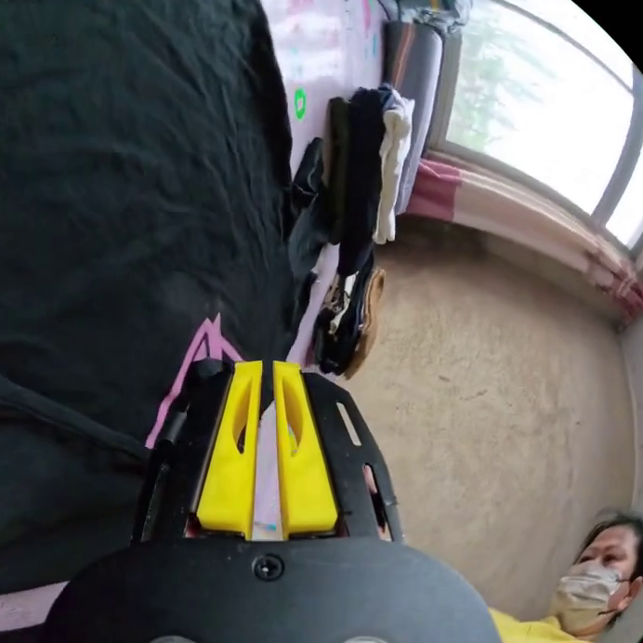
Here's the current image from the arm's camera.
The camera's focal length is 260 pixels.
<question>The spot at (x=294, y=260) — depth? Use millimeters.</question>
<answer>Somewhere near 450 millimeters.</answer>
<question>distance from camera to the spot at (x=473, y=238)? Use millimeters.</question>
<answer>1892 millimeters or so.</answer>
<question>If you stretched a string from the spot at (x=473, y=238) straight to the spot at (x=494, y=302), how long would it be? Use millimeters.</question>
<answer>approx 623 millimeters</answer>
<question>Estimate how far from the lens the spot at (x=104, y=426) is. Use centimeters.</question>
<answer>Estimated at 13.4 centimeters.</answer>
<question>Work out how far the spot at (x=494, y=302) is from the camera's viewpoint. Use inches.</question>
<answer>It's 61.5 inches away.</answer>
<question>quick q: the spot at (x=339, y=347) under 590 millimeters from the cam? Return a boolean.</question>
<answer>False</answer>
